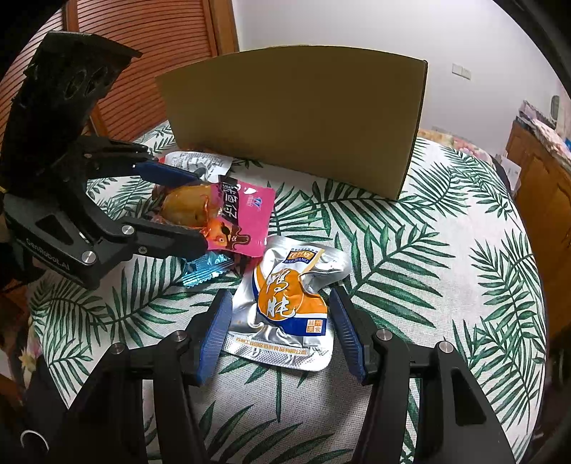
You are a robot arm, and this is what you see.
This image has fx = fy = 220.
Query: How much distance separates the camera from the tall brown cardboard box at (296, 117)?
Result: 17.1 centimetres
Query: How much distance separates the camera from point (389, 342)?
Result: 7.0 centimetres
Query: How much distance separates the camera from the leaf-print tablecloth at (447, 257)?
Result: 13.6 centimetres
